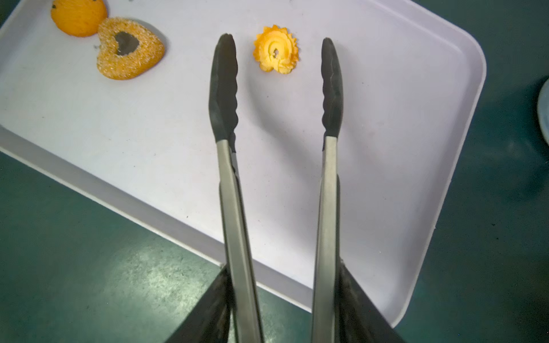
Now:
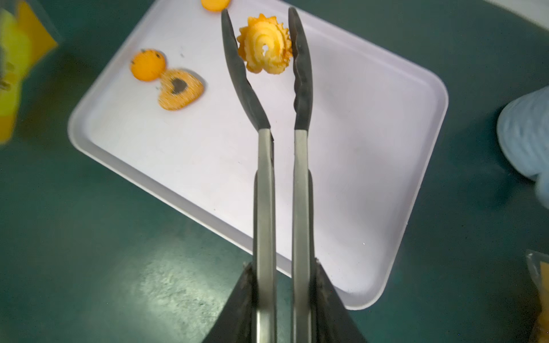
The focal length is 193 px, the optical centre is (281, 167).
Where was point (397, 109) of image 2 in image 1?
[422, 80]
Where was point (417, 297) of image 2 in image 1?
[441, 313]
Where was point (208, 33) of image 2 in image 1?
out of view
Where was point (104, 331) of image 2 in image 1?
out of view
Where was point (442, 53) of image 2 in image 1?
[478, 7]
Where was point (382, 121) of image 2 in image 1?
[404, 96]
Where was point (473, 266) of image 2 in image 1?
[505, 274]
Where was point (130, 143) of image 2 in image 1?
[60, 127]
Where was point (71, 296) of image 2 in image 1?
out of view
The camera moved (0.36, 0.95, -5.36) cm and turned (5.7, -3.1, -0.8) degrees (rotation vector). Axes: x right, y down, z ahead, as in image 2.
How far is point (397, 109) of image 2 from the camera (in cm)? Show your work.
Match in image 1: (422, 80)
Lens distortion: small, but non-square pixels can throw off triangulation
Depth by eye ≈ 23.6 cm
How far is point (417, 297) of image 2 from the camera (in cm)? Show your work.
Match in image 1: (441, 313)
Lens distortion: small, but non-square pixels can throw off triangulation
Depth by eye ≈ 19.8 cm
